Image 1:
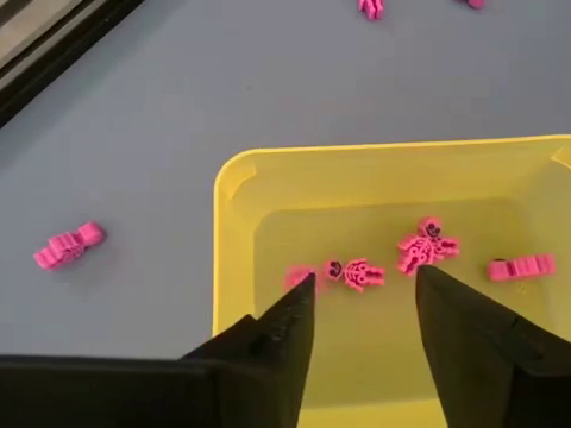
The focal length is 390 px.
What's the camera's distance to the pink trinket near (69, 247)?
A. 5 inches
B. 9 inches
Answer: B
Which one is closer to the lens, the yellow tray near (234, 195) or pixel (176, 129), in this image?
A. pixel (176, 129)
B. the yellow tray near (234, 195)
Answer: B
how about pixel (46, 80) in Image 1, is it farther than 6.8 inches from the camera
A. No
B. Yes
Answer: B
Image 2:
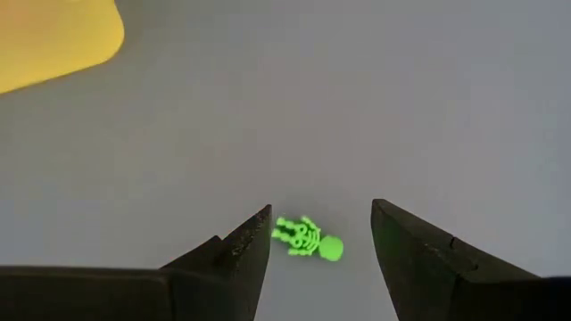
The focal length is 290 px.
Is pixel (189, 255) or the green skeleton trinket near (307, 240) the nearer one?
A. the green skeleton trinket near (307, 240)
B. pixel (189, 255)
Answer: B
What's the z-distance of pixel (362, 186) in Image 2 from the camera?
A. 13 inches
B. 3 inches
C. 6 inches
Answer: C
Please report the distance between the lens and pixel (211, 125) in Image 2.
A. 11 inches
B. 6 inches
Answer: B
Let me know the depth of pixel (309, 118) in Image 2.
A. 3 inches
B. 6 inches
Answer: B
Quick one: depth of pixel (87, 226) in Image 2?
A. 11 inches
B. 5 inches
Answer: B
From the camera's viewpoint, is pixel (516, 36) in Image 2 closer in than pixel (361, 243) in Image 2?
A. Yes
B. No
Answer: B
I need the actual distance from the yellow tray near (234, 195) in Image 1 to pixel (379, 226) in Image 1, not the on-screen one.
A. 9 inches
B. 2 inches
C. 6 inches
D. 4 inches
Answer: D
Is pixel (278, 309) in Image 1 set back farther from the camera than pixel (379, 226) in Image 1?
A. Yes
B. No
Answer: B
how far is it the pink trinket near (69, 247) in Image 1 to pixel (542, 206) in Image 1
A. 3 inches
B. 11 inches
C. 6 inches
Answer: B
